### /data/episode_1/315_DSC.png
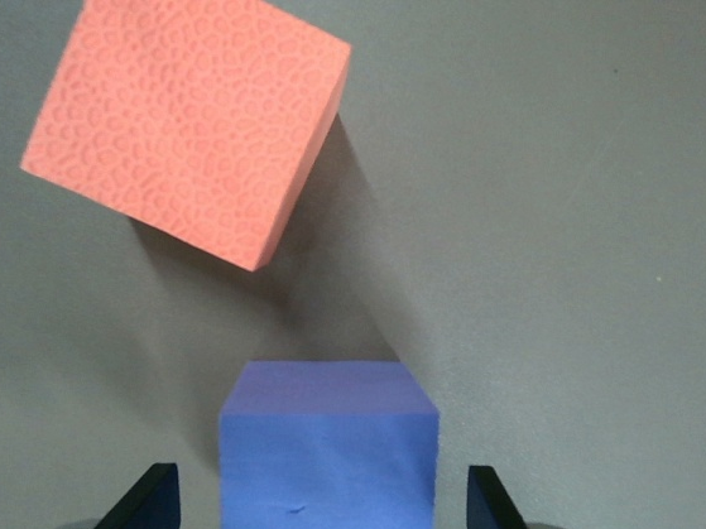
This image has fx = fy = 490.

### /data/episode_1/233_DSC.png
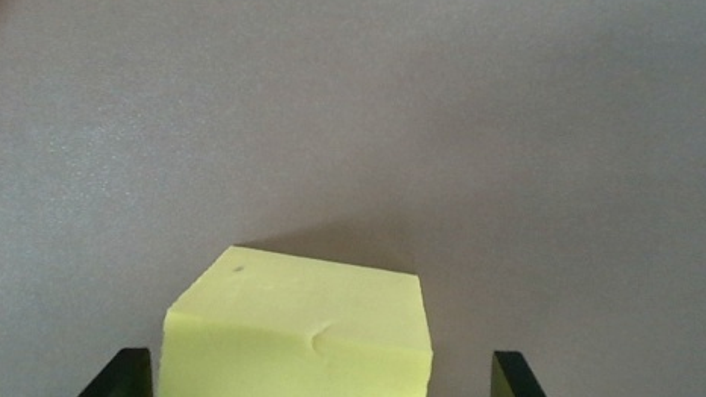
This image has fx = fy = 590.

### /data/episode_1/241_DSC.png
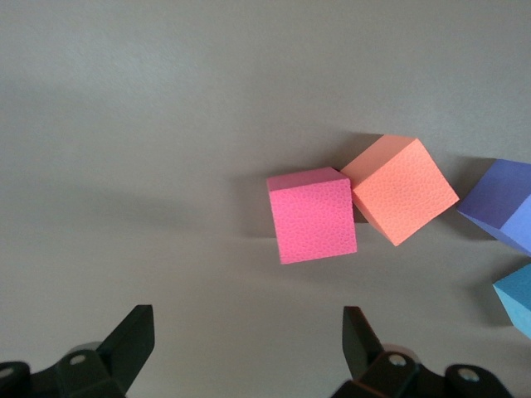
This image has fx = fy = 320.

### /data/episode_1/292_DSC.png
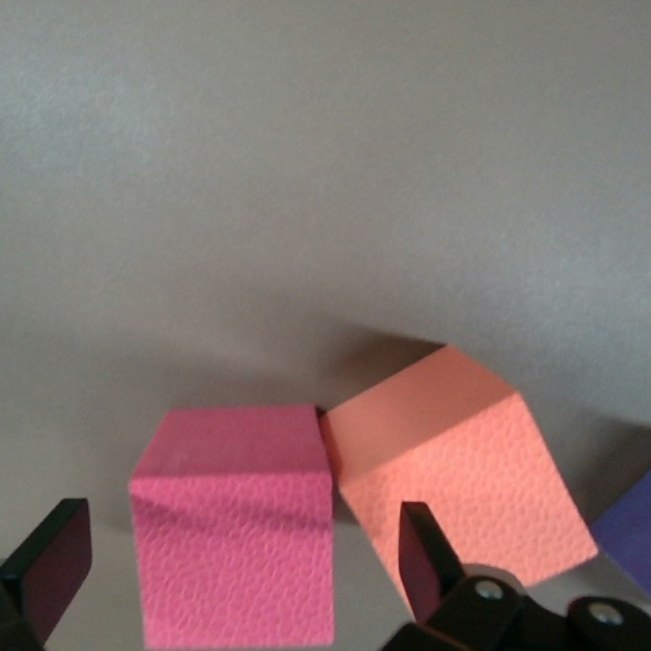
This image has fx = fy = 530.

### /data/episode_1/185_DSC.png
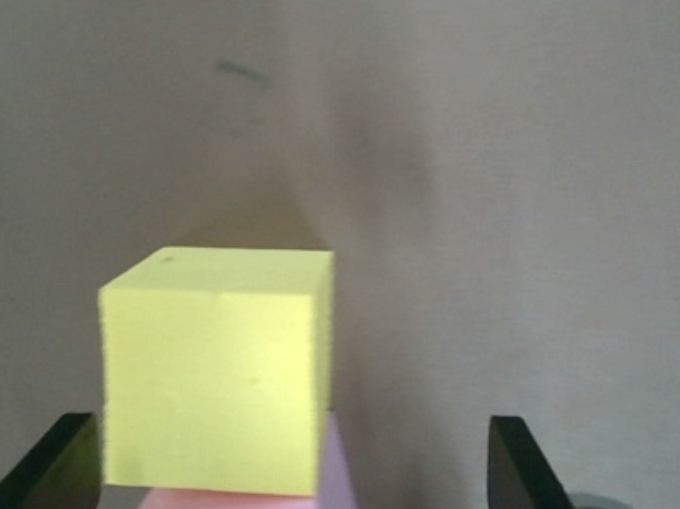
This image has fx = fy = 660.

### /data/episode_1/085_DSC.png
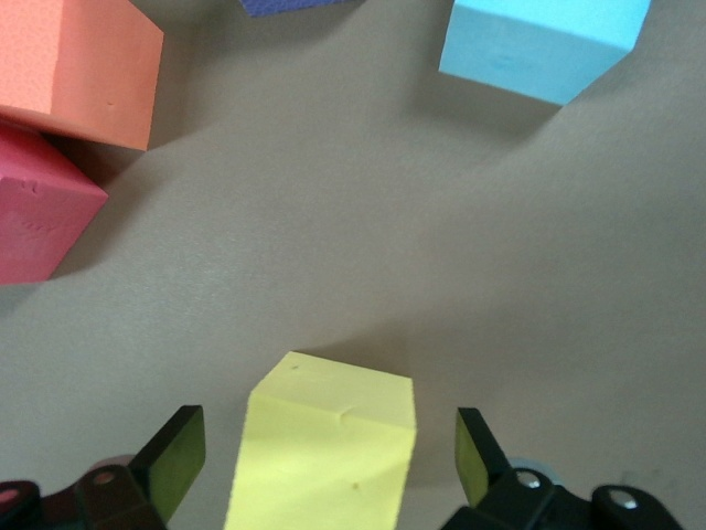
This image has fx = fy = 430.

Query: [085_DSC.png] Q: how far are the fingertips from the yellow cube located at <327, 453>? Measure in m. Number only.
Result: 0.011
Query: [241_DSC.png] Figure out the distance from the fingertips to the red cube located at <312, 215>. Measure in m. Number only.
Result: 0.105
